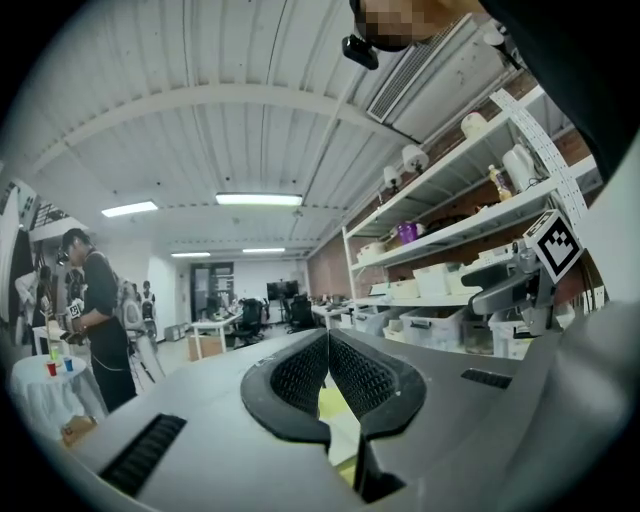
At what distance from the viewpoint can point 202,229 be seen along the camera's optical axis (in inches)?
126.68

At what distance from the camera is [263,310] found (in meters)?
3.87

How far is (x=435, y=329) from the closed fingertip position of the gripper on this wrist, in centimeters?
118.0

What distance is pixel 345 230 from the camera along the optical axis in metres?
2.07

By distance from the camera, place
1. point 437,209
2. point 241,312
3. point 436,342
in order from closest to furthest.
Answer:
point 436,342 < point 437,209 < point 241,312

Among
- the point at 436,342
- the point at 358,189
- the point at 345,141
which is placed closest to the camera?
the point at 436,342

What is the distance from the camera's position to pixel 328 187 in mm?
2570

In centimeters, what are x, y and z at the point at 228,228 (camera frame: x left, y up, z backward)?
(246.5, 66.6, -349.3)

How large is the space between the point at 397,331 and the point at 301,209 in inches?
106.42

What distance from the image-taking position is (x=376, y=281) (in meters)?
2.42

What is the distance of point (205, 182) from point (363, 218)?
2.76 meters

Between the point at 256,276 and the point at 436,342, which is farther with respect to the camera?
the point at 256,276

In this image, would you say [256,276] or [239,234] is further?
[256,276]

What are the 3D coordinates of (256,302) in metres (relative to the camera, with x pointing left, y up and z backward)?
(1.640, -1.172, -3.395)

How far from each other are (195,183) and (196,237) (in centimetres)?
251.5

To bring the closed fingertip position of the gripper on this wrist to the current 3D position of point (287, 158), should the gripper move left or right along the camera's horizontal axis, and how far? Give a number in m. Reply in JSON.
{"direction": "left", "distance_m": 0.503}

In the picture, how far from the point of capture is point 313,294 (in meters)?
5.78

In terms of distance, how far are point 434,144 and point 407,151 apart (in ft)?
2.28

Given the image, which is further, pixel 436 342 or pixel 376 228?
pixel 376 228

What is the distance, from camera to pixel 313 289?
5729mm

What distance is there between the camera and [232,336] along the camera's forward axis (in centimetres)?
284.2

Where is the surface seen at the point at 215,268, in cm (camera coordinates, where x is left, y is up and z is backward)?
(402.1, -52.8, -488.6)

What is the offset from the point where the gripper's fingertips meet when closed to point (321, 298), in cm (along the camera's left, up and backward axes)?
(9.4, -138.1, -466.3)

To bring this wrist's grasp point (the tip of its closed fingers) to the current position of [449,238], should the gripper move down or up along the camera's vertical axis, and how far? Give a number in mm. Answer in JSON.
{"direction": "up", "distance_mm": 176}

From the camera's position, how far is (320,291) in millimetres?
5019

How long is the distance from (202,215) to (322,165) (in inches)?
99.67

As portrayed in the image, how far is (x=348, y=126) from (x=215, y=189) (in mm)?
2199
